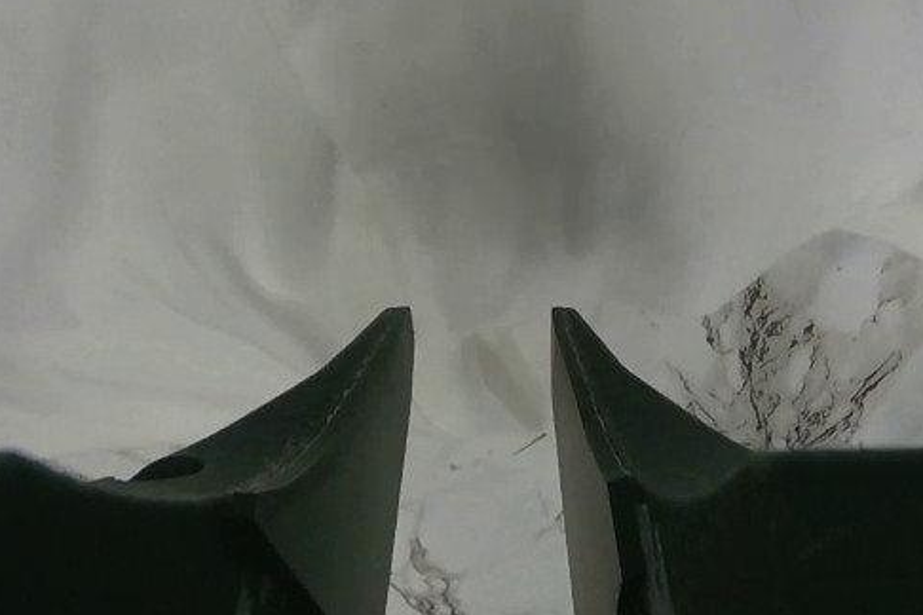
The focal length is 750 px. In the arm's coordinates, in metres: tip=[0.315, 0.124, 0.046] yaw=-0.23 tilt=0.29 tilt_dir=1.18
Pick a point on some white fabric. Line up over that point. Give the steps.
White fabric: at (280, 52)
Where the gripper would land: (477, 233)
Offset right in the image: about -0.038 m
Offset up in the image: about 0.045 m
Image right, in the arm's axes = (cos(yaw), sin(yaw)) = (cos(-0.23), sin(-0.23)) = (0.974, -0.228)
Image up, in the arm's axes = (-sin(yaw), cos(yaw)) = (0.228, 0.974)
Move = offset right * image right + offset up * image up = -0.038 * (0.974, -0.228) + 0.045 * (0.228, 0.974) = (-0.027, 0.052) m
Target = tip + move = (0.315, 0.124) + (-0.027, 0.052) = (0.288, 0.176) m
Length of the move = sqrt((-0.027)^2 + 0.052^2) = 0.059 m
Already lined up (within 0.02 m)? 0.059 >= 0.02, so no
